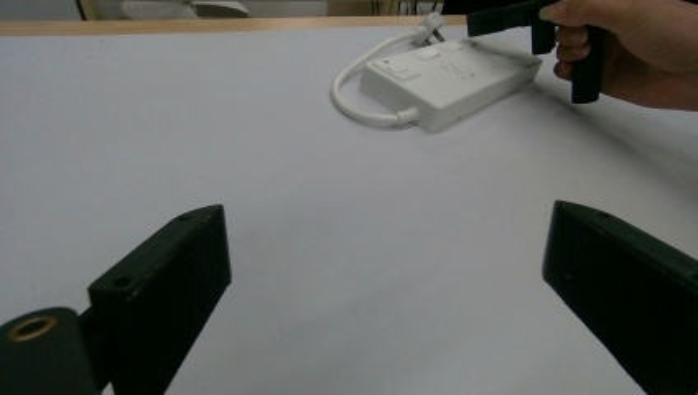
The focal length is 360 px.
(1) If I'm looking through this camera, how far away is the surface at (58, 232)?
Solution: That's 17.7 cm.
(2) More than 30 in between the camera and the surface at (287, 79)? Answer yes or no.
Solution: no
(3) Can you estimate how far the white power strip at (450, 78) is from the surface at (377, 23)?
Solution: I'd say 27.2 cm.
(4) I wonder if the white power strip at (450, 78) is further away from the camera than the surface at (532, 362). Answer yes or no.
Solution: yes
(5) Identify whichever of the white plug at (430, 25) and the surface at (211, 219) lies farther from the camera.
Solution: I'd go with the white plug at (430, 25).
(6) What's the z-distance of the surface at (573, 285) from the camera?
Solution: 8.5 cm from the camera.
